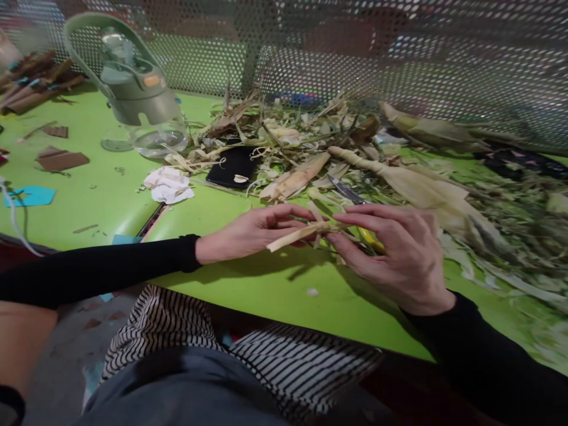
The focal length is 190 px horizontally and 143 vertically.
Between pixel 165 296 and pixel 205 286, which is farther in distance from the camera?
pixel 165 296

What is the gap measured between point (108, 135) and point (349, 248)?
511mm

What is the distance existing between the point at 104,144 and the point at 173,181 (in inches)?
8.32

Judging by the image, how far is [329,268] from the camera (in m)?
0.296

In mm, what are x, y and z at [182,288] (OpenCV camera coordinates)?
(-125, 127, 211)

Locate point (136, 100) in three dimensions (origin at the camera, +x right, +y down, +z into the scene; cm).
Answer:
(-19.9, -21.1, 20.9)

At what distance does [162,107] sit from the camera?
0.244 metres

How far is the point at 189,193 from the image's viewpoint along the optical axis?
28.6cm

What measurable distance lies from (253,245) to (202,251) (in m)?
0.056

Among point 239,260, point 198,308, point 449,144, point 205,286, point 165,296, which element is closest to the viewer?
point 205,286

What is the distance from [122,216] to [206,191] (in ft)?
0.474

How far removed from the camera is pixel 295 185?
34.6cm

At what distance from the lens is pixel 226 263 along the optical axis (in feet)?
0.802

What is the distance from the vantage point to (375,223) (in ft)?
0.668

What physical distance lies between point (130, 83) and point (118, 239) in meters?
0.274

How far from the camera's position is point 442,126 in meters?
0.502

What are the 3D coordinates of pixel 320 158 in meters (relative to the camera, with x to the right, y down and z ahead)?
(0.060, -0.129, 0.379)

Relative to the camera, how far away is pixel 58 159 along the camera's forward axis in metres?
0.232

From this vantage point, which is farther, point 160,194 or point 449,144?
point 449,144

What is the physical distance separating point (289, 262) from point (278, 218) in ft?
0.326

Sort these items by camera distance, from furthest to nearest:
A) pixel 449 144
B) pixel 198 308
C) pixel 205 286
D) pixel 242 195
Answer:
1. pixel 449 144
2. pixel 198 308
3. pixel 242 195
4. pixel 205 286

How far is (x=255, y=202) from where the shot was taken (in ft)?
1.056
